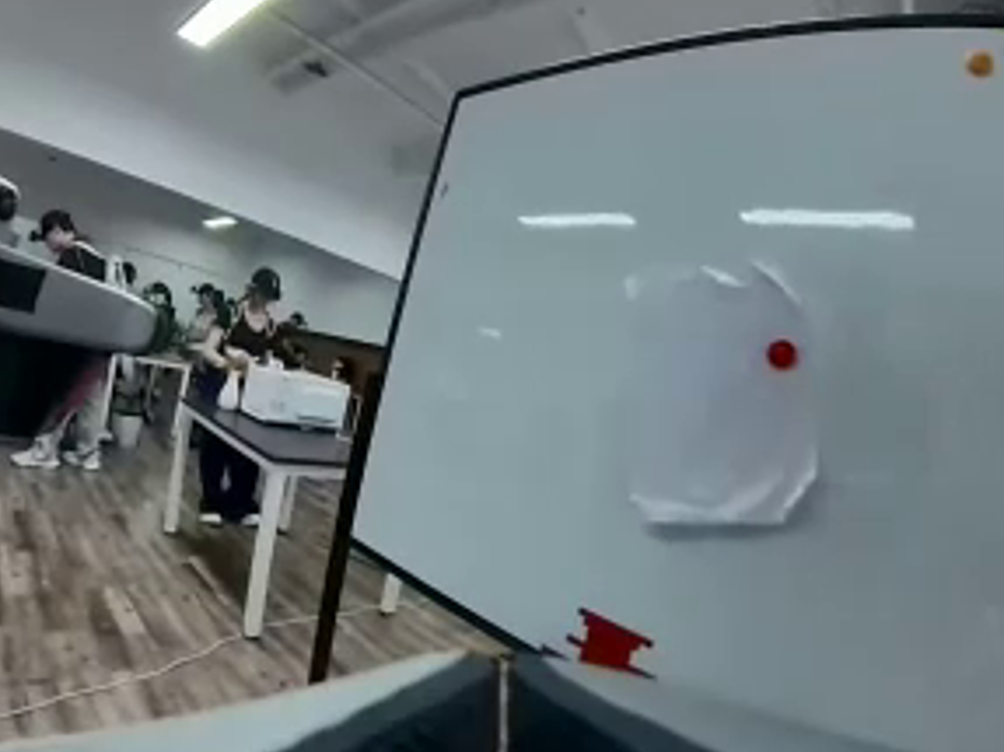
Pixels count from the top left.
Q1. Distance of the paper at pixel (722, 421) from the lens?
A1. 0.57 m or so.

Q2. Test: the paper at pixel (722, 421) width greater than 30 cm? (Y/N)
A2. N

